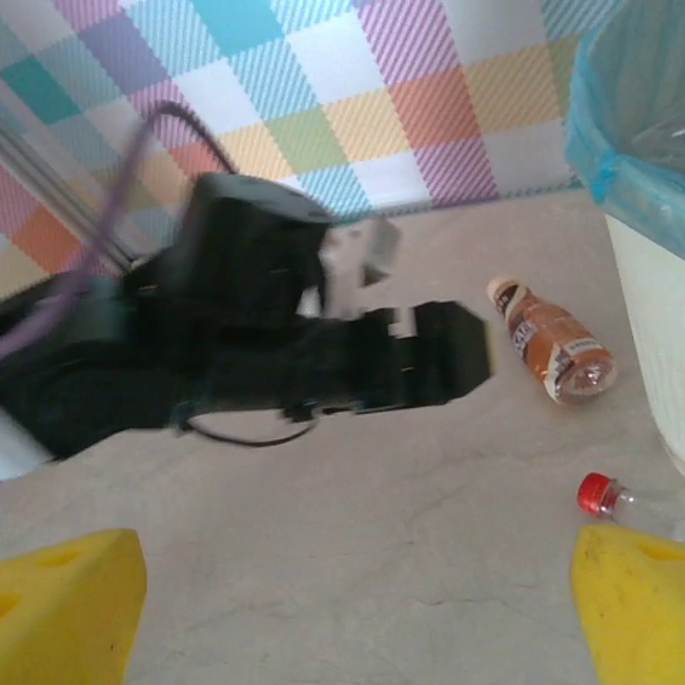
If I poke the bottle located at (555,346) on its right side, will it slide toward the centre of the photo? Answer: yes
If you crop this photo from the top edge downward, is the bottle located at (555,346) the last of the two to be cut away, compared with the red cap located at (597,484)? Answer: no
Which side edge of the frame is the red cap located at (597,484) closest to: right or left? Answer: right
Is the bottle located at (555,346) closer to the right or left edge of the photo? Answer: right
